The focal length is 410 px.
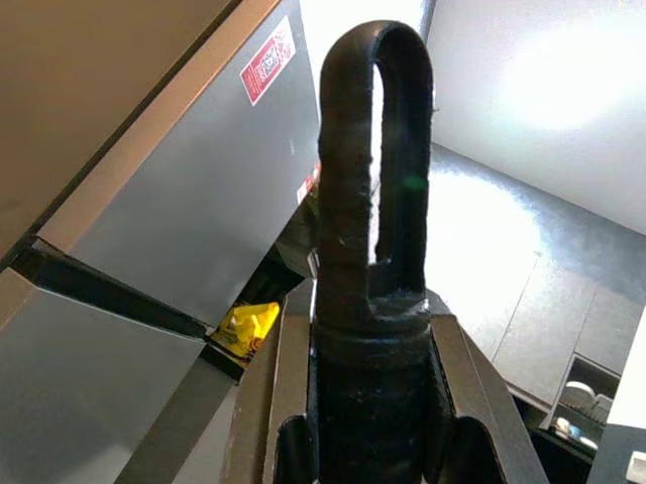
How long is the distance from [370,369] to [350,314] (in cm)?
1.0

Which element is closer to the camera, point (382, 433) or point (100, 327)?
point (382, 433)

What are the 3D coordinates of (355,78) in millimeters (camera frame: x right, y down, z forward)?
(5, -25, 64)

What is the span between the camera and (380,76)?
6.9cm

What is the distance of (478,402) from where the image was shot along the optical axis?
6.7 centimetres

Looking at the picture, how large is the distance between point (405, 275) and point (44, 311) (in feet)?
1.54

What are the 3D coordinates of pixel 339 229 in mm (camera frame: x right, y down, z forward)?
(2, -1, 66)

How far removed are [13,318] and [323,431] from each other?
1.447 feet

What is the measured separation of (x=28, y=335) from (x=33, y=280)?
0.192ft

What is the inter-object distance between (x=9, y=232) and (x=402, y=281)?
48.7 centimetres

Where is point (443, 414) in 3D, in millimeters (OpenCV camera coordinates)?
(20, 30, 69)

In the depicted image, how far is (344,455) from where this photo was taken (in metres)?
0.07

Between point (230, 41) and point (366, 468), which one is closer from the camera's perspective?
point (366, 468)

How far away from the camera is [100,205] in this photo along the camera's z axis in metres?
0.44

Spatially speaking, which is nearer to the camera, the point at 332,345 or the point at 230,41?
the point at 332,345

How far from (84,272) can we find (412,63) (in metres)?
0.49

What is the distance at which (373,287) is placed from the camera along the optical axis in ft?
0.23

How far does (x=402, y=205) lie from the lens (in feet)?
0.23

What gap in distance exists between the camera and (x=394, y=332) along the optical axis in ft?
0.23

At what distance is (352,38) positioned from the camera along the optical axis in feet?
0.21

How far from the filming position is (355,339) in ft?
0.23
